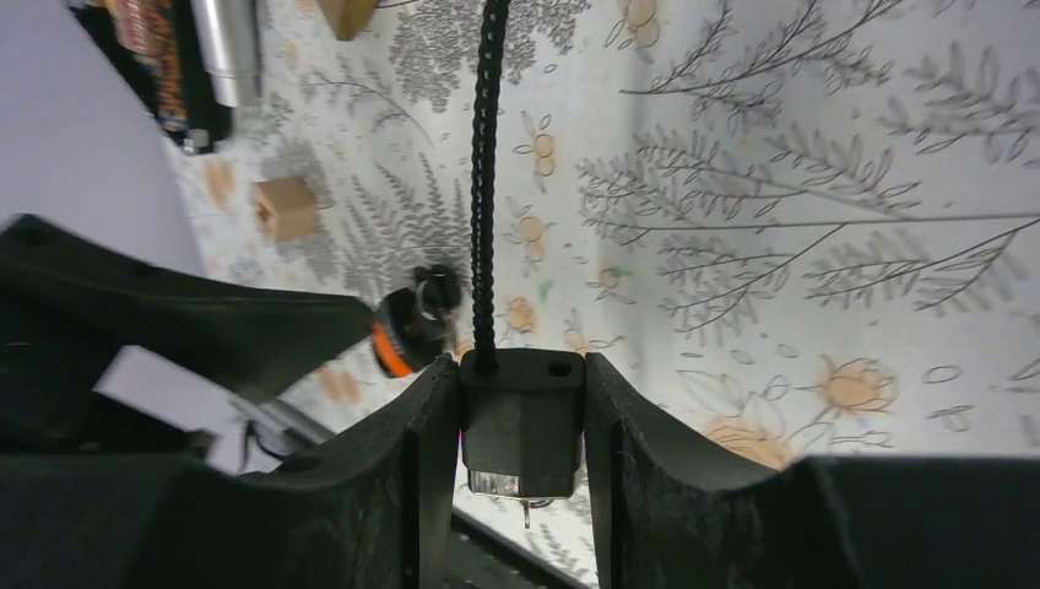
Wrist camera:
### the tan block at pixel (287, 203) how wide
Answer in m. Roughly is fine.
My estimate is 0.04 m.

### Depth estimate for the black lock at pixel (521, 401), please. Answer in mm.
About 134 mm from the camera.

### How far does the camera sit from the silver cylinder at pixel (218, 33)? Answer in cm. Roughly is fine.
32 cm or so.

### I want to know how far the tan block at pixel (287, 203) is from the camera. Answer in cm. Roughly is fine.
Somewhere near 35 cm.

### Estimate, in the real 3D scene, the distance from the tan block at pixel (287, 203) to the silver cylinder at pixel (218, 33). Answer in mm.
My estimate is 108 mm.

